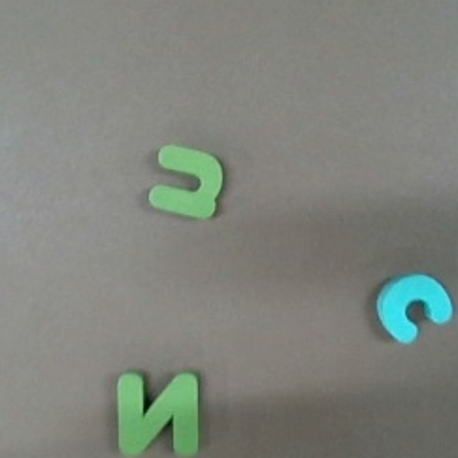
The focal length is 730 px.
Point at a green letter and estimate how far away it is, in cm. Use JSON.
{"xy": [176, 408], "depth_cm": 27.7}
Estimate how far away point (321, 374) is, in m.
0.278
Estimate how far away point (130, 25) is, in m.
0.265
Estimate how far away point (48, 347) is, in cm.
27.9
